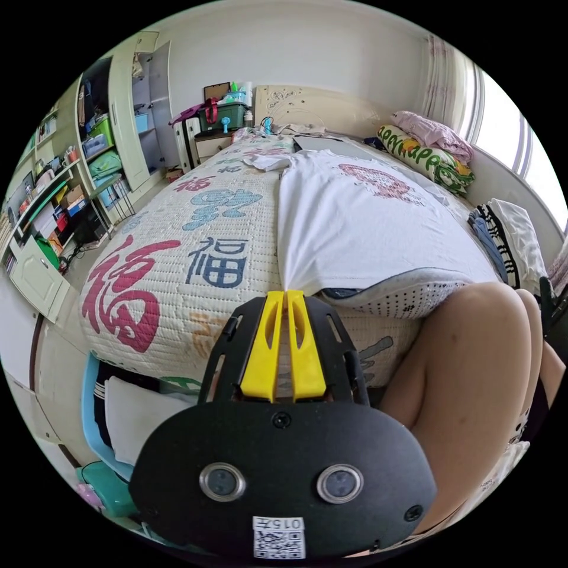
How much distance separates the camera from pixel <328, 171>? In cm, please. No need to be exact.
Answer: 51
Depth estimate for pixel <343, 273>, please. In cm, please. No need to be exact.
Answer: 24
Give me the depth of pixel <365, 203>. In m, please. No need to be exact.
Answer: 0.38
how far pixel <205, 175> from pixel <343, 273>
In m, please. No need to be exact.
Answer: 0.66
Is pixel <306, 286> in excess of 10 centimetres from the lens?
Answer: Yes.
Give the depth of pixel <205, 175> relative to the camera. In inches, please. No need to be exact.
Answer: 21
